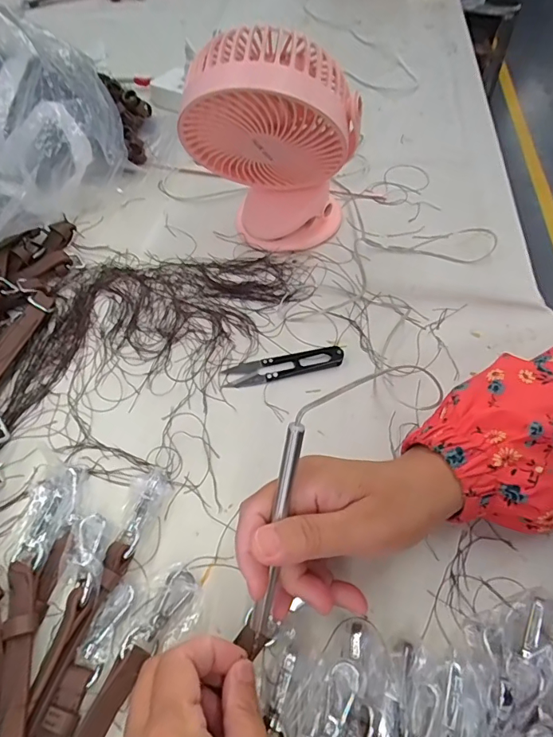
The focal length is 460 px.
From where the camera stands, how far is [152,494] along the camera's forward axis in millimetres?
312

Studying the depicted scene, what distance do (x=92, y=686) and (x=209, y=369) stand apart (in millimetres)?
224

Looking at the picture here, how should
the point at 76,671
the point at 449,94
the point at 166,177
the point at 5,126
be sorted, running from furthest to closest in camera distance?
the point at 449,94, the point at 166,177, the point at 5,126, the point at 76,671

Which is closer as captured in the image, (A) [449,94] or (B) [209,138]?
(B) [209,138]

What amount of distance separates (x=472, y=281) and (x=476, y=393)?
0.615ft

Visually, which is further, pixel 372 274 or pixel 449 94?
pixel 449 94

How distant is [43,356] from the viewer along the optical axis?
38.5 cm

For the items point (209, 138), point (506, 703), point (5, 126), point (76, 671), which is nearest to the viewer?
point (506, 703)

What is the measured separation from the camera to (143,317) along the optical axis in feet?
1.351

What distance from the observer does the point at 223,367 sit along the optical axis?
390 mm

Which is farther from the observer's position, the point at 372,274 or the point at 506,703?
the point at 372,274

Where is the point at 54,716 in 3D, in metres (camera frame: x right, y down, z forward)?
(-0.117, 0.185, 0.245)

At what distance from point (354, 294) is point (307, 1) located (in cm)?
70.7

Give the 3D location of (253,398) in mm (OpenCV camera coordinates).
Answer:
(-18, 24, 372)

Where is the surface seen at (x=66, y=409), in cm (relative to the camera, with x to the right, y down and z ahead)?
(-16.4, 3.2, 36.1)

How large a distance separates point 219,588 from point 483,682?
156mm

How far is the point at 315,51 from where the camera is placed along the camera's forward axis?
12.79 inches

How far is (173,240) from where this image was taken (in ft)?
1.516

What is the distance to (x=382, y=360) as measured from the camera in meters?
0.395

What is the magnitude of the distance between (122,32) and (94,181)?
446 mm

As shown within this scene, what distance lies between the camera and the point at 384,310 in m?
0.431

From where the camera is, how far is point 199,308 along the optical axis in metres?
0.421

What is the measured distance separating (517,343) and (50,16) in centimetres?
88.5
